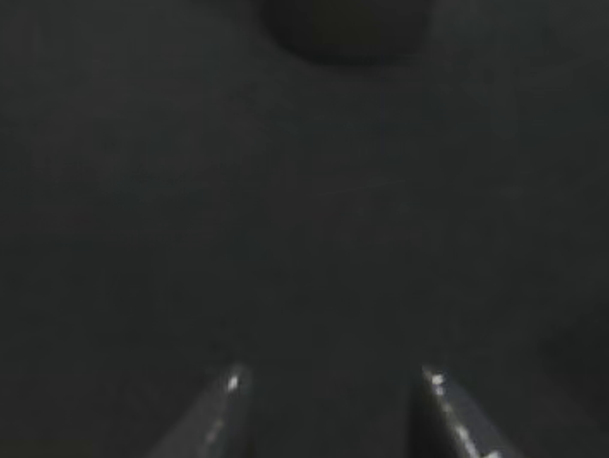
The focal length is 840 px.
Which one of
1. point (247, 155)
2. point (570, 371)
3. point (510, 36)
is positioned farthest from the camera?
point (510, 36)

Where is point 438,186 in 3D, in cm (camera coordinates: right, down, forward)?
(5.9, -1.9, 37.2)

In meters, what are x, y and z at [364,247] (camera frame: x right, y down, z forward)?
(0.025, 0.008, 0.348)

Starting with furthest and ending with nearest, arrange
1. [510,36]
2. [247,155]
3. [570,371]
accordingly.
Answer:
[510,36] → [247,155] → [570,371]

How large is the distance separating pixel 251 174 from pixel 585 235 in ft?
0.48

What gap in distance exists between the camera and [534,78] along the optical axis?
0.42 meters

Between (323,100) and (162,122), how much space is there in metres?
0.08

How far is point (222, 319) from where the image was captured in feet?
1.06

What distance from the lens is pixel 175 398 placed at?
0.992ft

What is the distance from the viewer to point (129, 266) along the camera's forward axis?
337mm

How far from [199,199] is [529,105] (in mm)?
168

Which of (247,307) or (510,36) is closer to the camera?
(247,307)

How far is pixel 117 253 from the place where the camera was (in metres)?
0.34

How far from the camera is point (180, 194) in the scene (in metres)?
0.36

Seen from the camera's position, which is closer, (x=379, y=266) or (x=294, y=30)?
(x=379, y=266)

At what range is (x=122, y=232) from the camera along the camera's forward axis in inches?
13.67

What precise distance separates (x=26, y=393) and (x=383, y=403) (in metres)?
0.13

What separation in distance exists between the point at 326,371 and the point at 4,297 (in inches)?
4.97

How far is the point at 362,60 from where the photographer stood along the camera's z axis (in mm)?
425

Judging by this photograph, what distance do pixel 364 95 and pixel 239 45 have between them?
0.07 meters

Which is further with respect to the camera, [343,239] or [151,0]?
[151,0]

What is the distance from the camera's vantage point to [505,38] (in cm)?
44.0

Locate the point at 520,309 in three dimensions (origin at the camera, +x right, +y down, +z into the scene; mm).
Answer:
(85, 32, 333)
